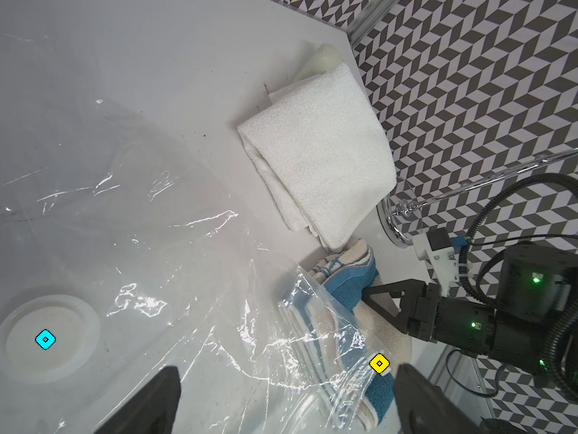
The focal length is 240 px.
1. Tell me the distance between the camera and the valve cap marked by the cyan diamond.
The image puts the valve cap marked by the cyan diamond at a depth of 17.6 cm.
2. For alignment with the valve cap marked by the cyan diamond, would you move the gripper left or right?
To line up with the valve cap marked by the cyan diamond, the gripper must shift left.
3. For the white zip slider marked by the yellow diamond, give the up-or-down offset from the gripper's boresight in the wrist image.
The TCP, moving up or down in the tool frame to center on the white zip slider marked by the yellow diamond, needs to go 19.9 cm down.
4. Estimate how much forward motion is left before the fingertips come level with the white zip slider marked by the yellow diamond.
Along where the gripper points, the separation between its tips and the white zip slider marked by the yellow diamond is 14.0 cm.
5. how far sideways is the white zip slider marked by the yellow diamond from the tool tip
I need to move sideways to line up with the white zip slider marked by the yellow diamond, and the move is 14.2 cm right.
